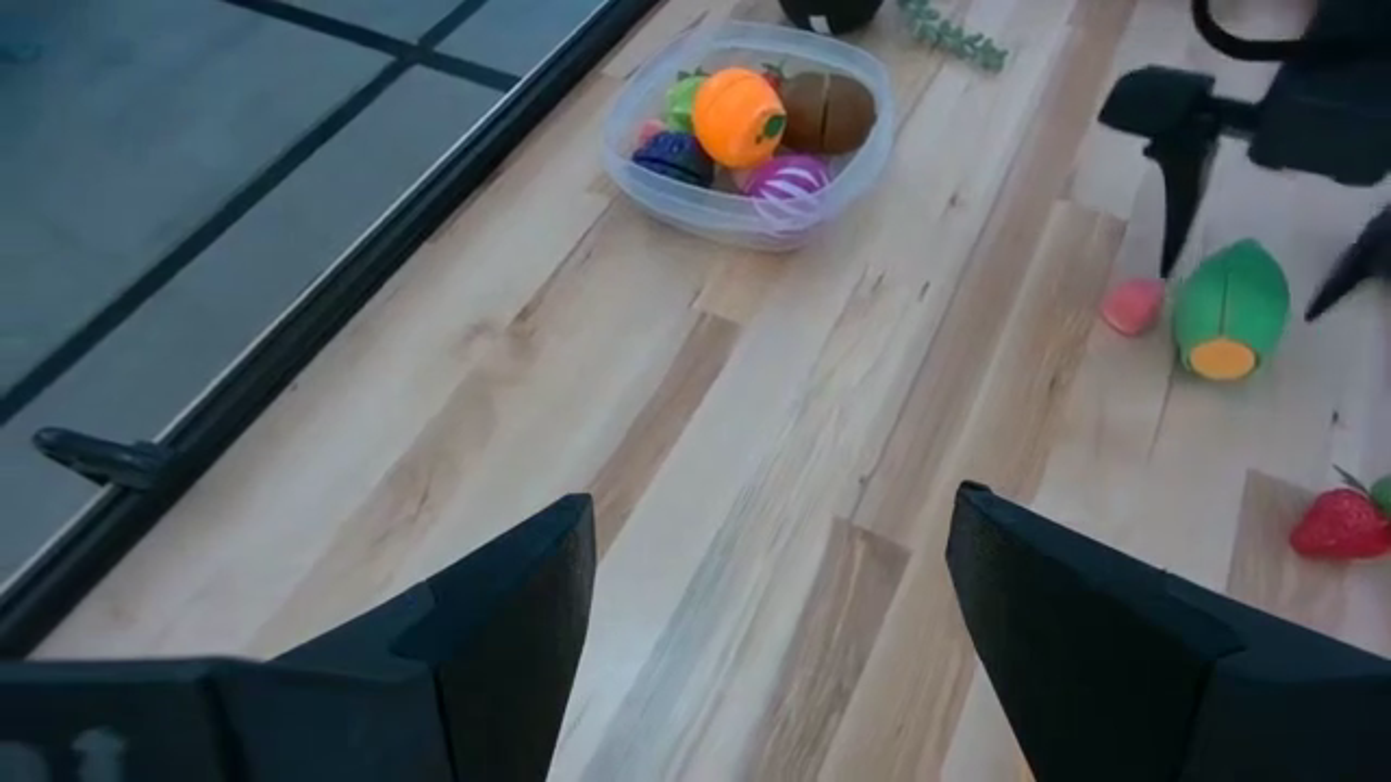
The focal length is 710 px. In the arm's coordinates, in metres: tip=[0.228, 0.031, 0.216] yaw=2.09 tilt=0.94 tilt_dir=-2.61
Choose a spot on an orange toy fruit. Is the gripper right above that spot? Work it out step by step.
Orange toy fruit: pixel (735, 109)
Spot straight below the gripper: (740, 742)
Error right in the picture ≈ 0.004 m
Error up in the picture ≈ 0.316 m
Picture right, in the arm's axes = (cos(yaw), sin(yaw)) = (cos(2.09), sin(2.09)) = (-0.496, 0.868)
Picture up, in the arm's axes = (-sin(yaw), cos(yaw)) = (-0.868, -0.496)
Move = error right * picture right + error up * picture up = 0.004 * (-0.496, 0.868) + 0.316 * (-0.868, -0.496) = (-0.276, -0.153) m
Goal = tip + move = (0.228, 0.031) + (-0.276, -0.153) = (-0.048, -0.122) m
Length of the move = sqrt((-0.276)^2 + (-0.153)^2) = 0.316 m
Lined up (within 0.02 m)? 0.316 >= 0.02, so no
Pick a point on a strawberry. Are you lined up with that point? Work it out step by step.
Strawberry: pixel (1344, 531)
Spot straight below the gripper: (740, 742)
Error right in the picture ≈ 0.267 m
Error up in the picture ≈ 0.078 m
Picture right, in the arm's axes = (cos(yaw), sin(yaw)) = (cos(2.09), sin(2.09)) = (-0.496, 0.868)
Picture up, in the arm's axes = (-sin(yaw), cos(yaw)) = (-0.868, -0.496)
Move = error right * picture right + error up * picture up = 0.267 * (-0.496, 0.868) + 0.078 * (-0.868, -0.496) = (-0.200, 0.193) m
Goal = tip + move = (0.228, 0.031) + (-0.200, 0.193) = (0.028, 0.224) m
Length of the move = sqrt((-0.200)^2 + 0.193^2) = 0.278 m
Lined up (within 0.02 m)? 0.278 >= 0.02, so no
